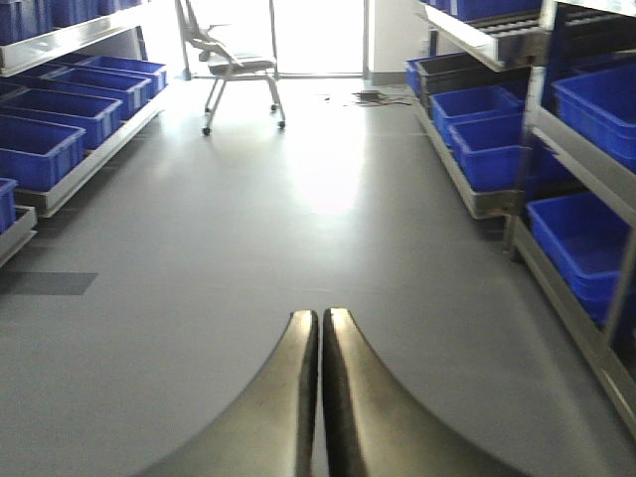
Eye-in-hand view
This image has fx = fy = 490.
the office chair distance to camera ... 3.25 m
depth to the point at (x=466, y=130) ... 2.09 m
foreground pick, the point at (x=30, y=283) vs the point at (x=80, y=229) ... the point at (x=30, y=283)
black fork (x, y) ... no black fork visible
